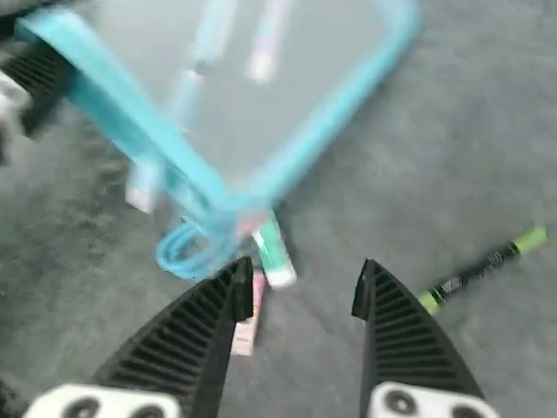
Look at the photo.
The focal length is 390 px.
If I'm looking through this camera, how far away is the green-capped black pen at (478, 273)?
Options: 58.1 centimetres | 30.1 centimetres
30.1 centimetres
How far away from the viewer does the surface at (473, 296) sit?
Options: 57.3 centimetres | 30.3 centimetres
30.3 centimetres
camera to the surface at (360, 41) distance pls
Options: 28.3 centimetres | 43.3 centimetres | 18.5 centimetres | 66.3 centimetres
28.3 centimetres
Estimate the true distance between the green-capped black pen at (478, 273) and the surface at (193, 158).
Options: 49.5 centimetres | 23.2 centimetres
23.2 centimetres
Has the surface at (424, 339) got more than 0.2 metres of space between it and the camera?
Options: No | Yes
No
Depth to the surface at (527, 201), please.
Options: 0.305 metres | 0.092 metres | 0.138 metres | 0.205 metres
0.305 metres
